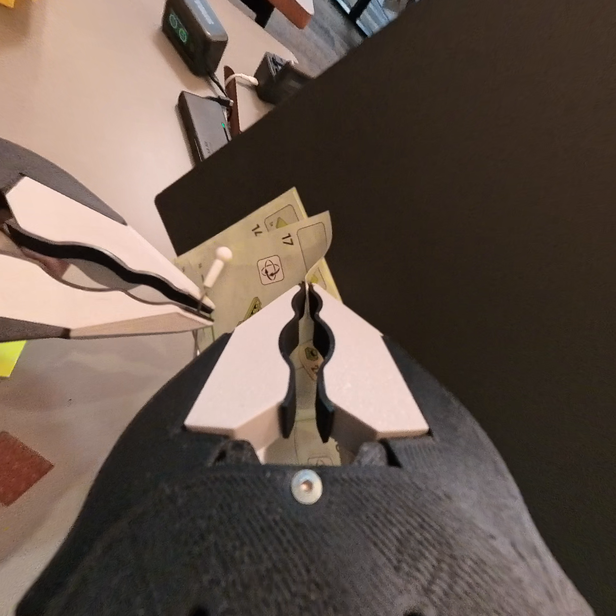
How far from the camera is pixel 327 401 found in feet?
0.234

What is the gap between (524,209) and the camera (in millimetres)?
106

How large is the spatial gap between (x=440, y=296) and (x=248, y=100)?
51.3cm

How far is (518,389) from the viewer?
0.117 m

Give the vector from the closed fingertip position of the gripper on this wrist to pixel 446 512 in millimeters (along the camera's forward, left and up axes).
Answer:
(-106, -25, -51)

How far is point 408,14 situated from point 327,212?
3.47 inches

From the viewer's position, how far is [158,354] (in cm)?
28.8

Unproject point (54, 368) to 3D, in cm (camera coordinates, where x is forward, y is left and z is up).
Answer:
(23.4, 22.9, -5.4)

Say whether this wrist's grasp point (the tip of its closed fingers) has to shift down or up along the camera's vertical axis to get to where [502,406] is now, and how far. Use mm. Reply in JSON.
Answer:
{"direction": "down", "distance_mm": 60}

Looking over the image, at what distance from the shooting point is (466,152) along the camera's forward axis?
0.112m

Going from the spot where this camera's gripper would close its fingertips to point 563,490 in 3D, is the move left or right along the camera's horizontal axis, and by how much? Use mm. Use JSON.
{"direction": "right", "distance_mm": 116}

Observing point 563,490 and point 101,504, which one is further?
point 563,490

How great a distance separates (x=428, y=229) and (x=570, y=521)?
0.146m

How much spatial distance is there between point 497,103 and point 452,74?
0.023 m

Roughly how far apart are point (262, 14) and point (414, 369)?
2.986 ft

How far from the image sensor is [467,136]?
0.363ft

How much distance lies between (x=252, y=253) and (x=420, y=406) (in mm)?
126

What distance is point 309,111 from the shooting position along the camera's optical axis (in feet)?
0.451

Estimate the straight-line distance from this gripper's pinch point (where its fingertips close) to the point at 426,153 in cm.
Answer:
8.5

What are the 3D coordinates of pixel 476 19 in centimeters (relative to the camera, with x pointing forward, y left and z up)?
(10.4, -6.8, 11.6)

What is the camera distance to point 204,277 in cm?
17.2

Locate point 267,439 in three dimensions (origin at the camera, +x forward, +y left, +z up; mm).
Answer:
(72, 11, -36)

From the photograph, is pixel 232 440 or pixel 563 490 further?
pixel 563 490

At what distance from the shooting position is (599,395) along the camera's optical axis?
0.349ft
